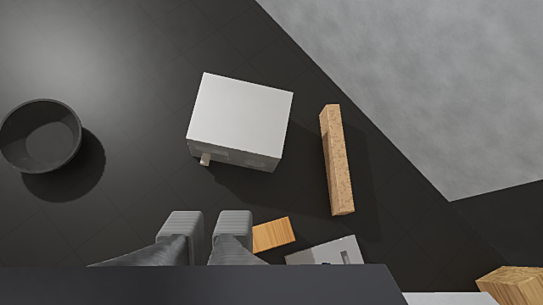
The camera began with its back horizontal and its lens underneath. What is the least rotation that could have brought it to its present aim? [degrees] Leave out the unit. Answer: 17
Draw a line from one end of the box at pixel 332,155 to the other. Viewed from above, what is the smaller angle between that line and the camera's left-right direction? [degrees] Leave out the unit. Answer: 85
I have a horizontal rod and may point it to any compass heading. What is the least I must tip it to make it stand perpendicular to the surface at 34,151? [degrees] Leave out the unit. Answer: 90
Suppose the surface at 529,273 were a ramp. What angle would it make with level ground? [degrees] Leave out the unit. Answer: 89
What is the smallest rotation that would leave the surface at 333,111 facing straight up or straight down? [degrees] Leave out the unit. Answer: 1
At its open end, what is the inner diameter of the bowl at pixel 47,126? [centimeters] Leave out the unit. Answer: 8
